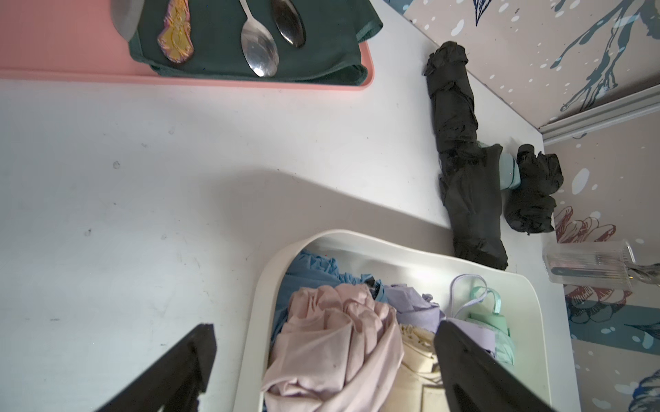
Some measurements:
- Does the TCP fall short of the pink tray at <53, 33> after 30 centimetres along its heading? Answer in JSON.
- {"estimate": false}
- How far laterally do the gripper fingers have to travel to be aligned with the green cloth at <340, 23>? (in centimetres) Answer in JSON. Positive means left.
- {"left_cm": -1.8}
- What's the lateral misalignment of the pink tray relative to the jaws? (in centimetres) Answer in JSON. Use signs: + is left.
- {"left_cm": 19.4}
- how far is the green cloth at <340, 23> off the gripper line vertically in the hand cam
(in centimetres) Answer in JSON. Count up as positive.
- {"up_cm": 14.3}
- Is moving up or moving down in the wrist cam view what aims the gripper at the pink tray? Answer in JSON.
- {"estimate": "up"}
